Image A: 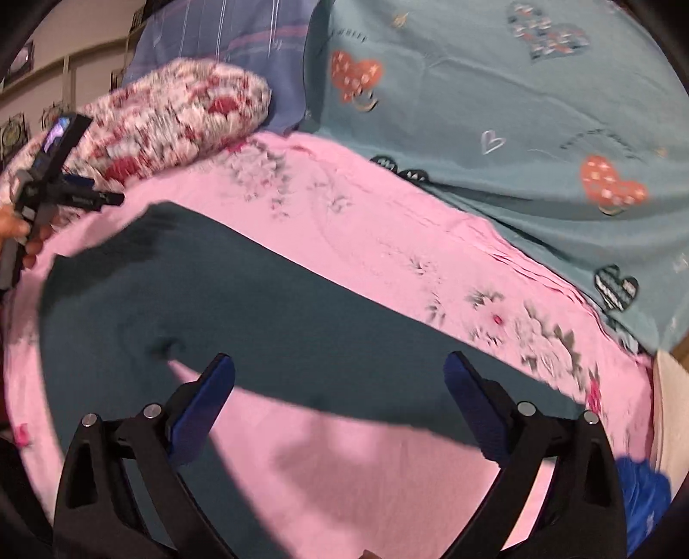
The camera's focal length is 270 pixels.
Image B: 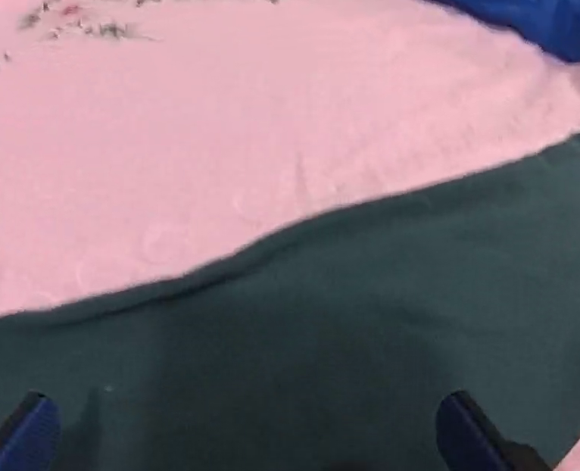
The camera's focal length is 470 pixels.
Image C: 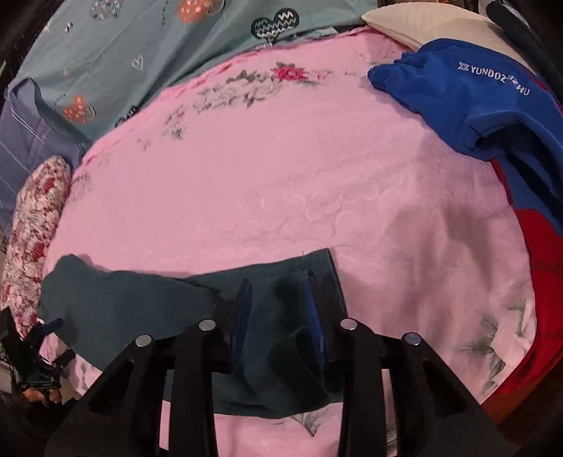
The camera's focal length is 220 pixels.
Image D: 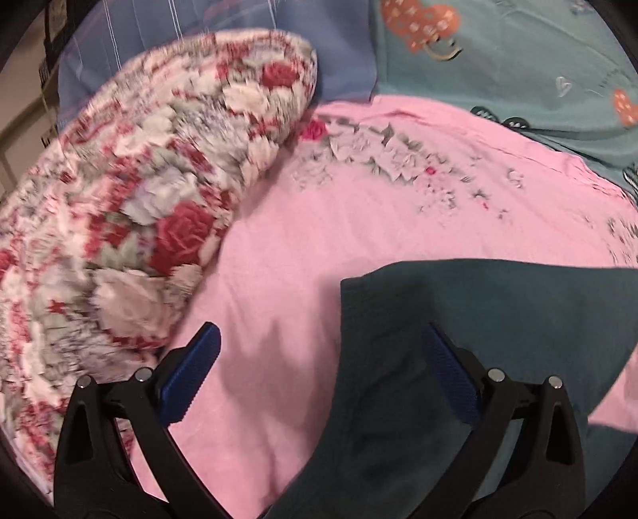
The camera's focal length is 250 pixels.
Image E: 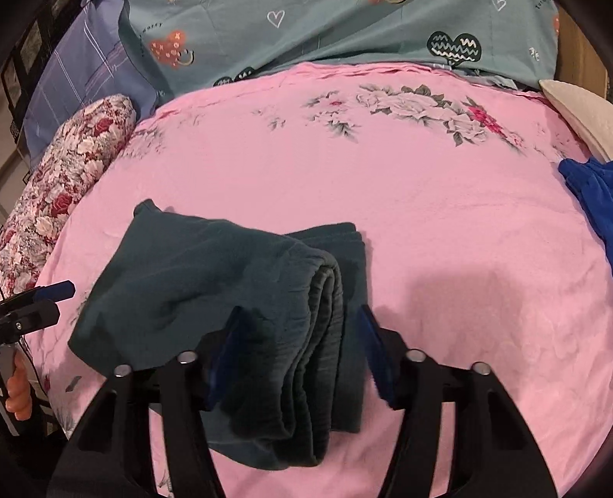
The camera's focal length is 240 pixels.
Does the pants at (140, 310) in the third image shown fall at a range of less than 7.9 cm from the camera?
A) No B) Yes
A)
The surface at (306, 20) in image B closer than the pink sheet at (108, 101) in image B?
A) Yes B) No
B)
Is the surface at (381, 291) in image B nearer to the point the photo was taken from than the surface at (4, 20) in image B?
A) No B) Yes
B)
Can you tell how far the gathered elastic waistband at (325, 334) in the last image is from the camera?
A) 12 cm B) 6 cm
A)
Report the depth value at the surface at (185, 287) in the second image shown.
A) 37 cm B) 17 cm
B)
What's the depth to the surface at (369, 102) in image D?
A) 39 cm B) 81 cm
A)
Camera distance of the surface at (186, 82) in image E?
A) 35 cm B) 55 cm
B)
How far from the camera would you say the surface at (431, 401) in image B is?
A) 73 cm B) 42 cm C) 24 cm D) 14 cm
D)
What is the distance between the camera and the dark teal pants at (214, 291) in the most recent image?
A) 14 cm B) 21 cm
A)
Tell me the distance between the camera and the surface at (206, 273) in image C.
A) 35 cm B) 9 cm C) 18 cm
C)
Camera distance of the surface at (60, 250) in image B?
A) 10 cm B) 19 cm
B)
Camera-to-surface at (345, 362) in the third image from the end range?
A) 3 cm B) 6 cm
B)
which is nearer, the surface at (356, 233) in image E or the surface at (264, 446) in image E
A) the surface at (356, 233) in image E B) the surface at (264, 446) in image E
B)
